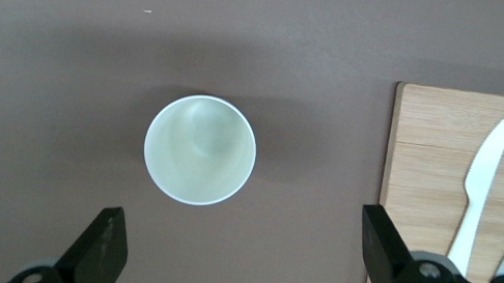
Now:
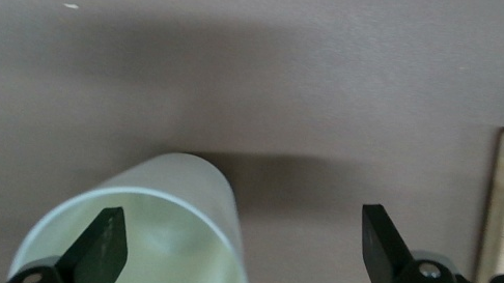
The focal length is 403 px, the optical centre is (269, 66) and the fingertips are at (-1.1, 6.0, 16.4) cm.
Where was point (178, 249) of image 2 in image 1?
[210, 151]
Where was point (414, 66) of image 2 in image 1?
[346, 46]
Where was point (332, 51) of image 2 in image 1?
[299, 37]
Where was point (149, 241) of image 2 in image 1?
[193, 147]
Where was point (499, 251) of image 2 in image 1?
[393, 150]
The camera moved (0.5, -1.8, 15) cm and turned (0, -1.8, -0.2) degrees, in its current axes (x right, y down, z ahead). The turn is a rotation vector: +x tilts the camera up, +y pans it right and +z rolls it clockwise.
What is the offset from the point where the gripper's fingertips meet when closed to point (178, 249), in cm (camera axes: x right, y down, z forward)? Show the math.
Same point in image 1: (210, 151)
Lens distortion: small
Without the rotation = (210, 151) rotated by (0, 1.8, 0.2) degrees = (223, 150)
Parallax in y = 150 - 249 = -99 px
Pixels from centre = 150 - 66 = 84 px
Depth = (focal length * move down - pixels from centre * move ahead) / parallax = (403 * (-1.8) - 84 * 15) / (-99) = (-725.4 - 1260) / (-99) = -1985.4 / (-99) = 20.1 cm
Right of the camera = (x - centre x) * depth / focal length = (178 - 269) * 20.1 / 403 = -4.5 cm
Down from the camera = (y - centre y) * depth / focal length = (249 - 66) * 20.1 / 403 = 9.1 cm
From the fingertips = (right, down, depth) - fingertips = (-4.5, 9.1, 20.1) - (-1.1, 6.0, 16.4) = (-3.4, 3.1, 3.7) cm
Would closing now pinch that exact spot? no
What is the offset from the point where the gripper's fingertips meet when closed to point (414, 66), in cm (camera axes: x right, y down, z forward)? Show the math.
Same point in image 1: (346, 46)
Lens distortion: small
Without the rotation = (346, 46) rotated by (0, 1.8, 0.2) degrees = (359, 46)
Parallax in x = 359 - 414 = -55 px
Pixels from centre = 359 - 269 = 90 px
Depth = (focal length * move right - pixels from centre * move ahead) / parallax = (403 * 0.5 - 90 * 15) / (-55) = (201.5 - 1350) / (-55) = -1148.5 / (-55) = 20.9 cm
Right of the camera = (x - centre x) * depth / focal length = (414 - 269) * 20.9 / 403 = 7.5 cm
Down from the camera = (y - centre y) * depth / focal length = (66 - 66) * 20.9 / 403 = 0.0 cm
From the fingertips = (right, down, depth) - fingertips = (7.5, 0.0, 20.9) - (-1.1, 6.0, 16.4) = (8.6, -6.0, 4.5) cm
Would closing now pinch that exact spot? no
